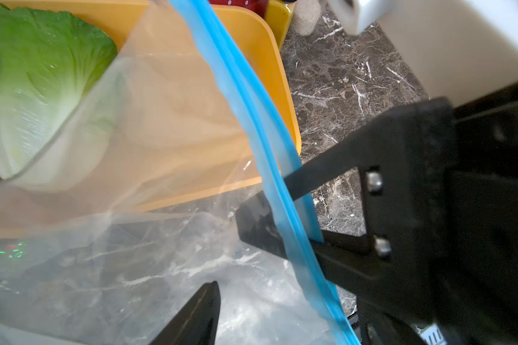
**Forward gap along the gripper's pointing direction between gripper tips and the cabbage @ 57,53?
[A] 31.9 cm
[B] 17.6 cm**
B

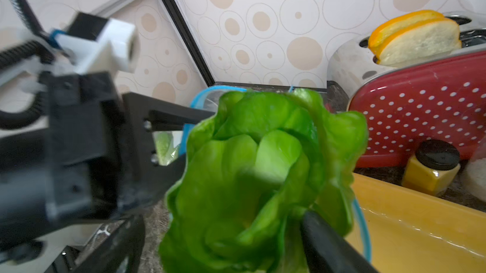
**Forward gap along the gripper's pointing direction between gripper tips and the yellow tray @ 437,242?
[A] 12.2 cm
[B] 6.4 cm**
A

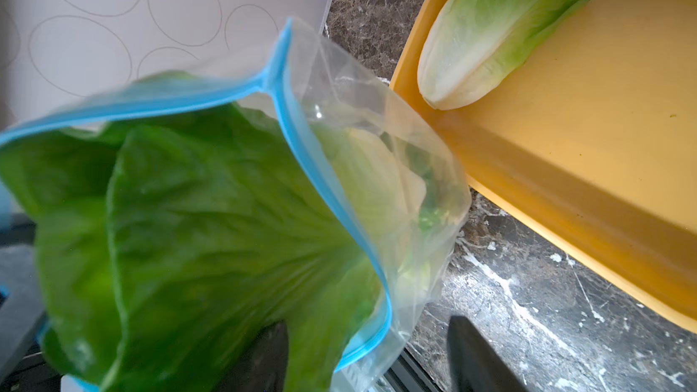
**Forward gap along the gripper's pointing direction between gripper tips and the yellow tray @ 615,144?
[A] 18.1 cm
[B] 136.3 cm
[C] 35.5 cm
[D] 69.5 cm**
A

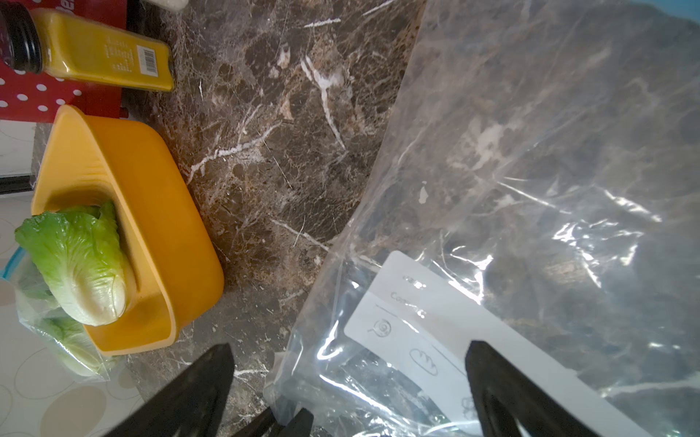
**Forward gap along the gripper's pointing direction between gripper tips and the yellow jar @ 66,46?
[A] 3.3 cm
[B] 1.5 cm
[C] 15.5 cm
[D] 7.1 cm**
C

